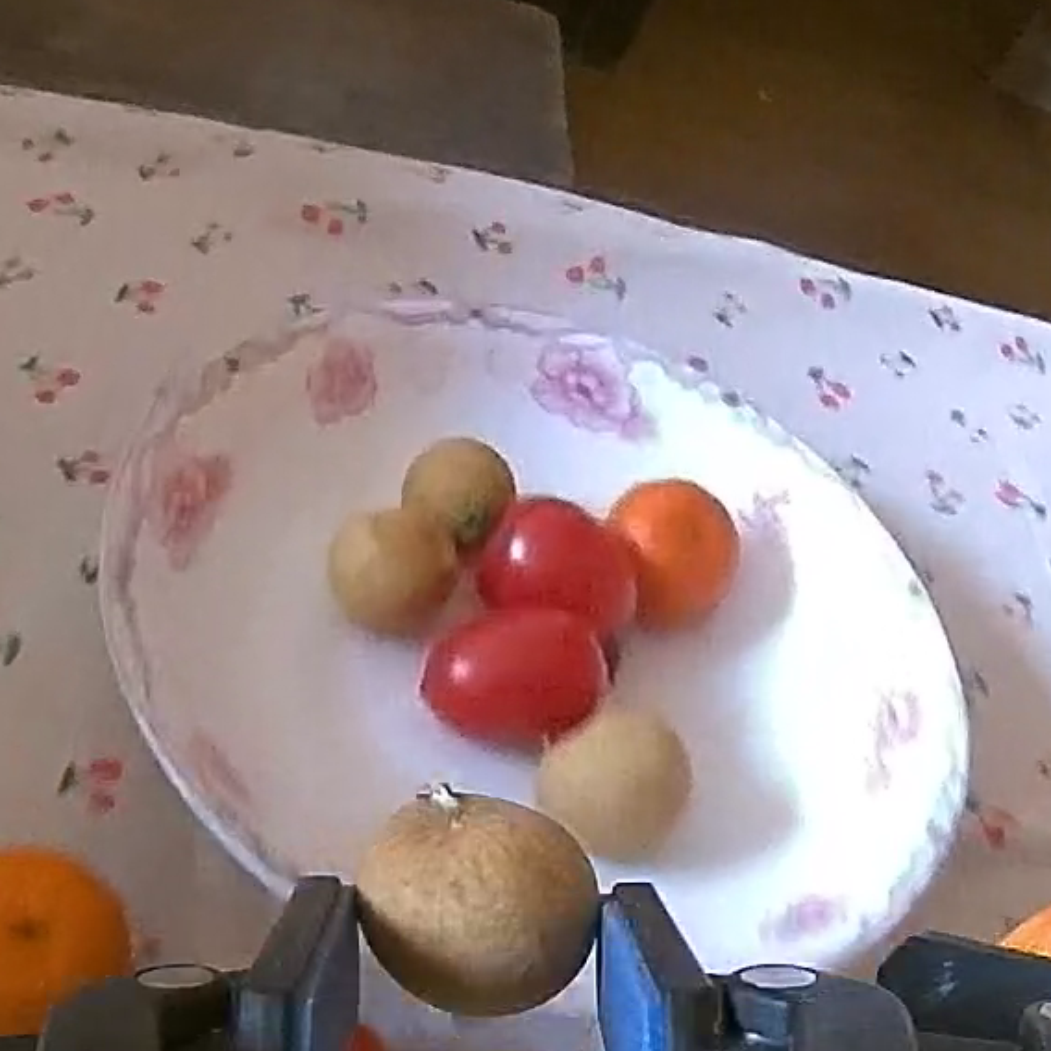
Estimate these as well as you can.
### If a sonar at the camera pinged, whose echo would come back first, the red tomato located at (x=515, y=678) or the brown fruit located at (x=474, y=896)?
the brown fruit

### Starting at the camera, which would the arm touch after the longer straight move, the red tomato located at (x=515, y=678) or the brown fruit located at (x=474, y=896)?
the red tomato

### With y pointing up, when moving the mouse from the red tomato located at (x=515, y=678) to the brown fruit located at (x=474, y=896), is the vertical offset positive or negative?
negative

